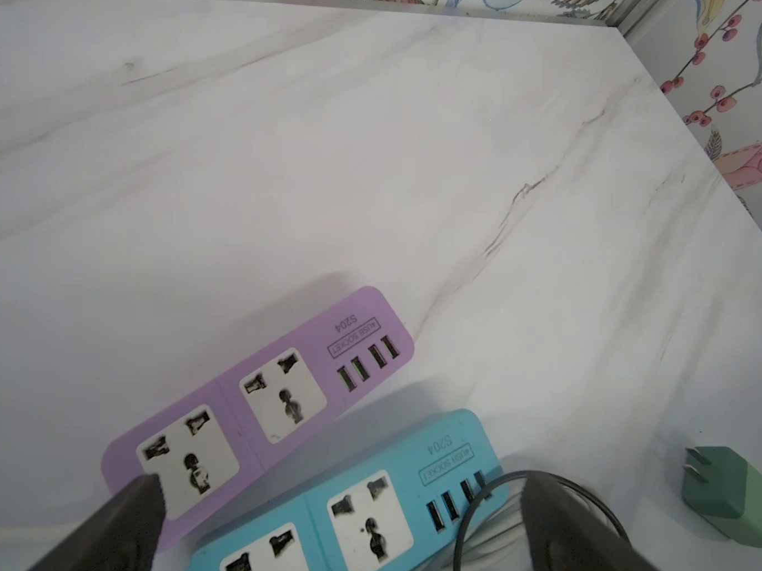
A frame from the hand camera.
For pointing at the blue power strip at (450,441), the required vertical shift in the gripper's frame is down.
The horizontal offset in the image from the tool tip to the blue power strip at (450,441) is 5.6 cm right.
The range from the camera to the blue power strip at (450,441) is 19.7 cm.
